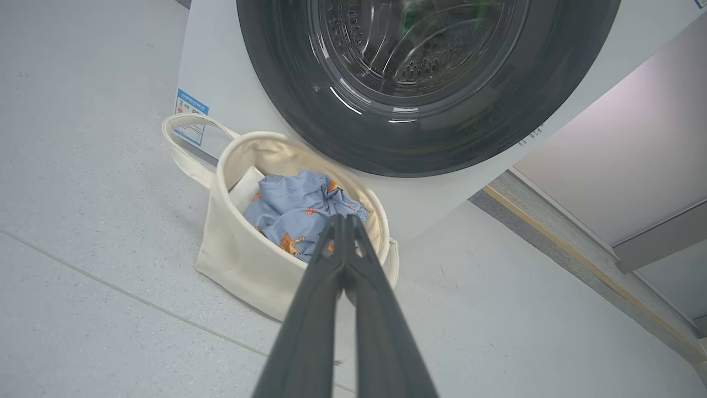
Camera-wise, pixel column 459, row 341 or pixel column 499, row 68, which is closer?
Pixel column 499, row 68
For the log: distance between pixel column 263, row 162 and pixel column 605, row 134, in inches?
65.5 inches
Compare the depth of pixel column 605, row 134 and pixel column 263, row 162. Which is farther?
Pixel column 605, row 134
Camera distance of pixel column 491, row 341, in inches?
31.6 inches
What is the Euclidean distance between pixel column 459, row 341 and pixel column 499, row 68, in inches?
26.7 inches
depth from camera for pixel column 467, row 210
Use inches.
48.7 inches
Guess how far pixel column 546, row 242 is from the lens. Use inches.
54.6 inches
